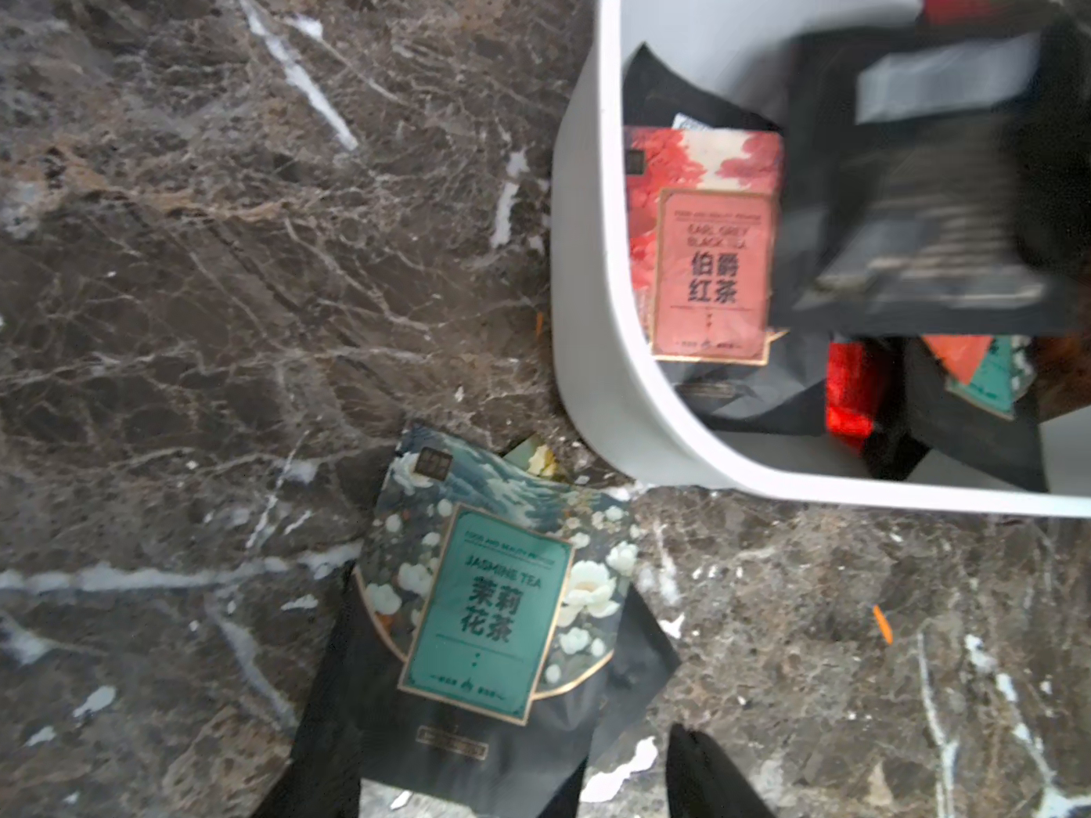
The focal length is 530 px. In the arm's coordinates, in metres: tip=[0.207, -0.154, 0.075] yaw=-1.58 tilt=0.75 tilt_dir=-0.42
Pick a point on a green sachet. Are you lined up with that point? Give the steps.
Green sachet: at (488, 610)
Where the gripper would land if lowered straight down: (463, 698)
Gap right in the picture ≈ 0.007 m
Gap up in the picture ≈ 0.021 m
Picture right, in the arm's axes = (cos(yaw), sin(yaw)) = (cos(-1.58), sin(-1.58)) = (-0.009, -1.000)
Picture up, in the arm's axes = (-sin(yaw), cos(yaw)) = (1.000, -0.009)
Move = gap right × picture right + gap up × picture up = 0.007 × (-0.009, -1.000) + 0.021 × (1.000, -0.009) = (0.021, -0.007) m
New position = tip + move = (0.207, -0.154) + (0.021, -0.007) = (0.228, -0.161) m
Length of the move = √(0.021² + (-0.007)²) = 0.022 m
Lined up (within 0.02 m)? 0.022 ≥ 0.02, so no
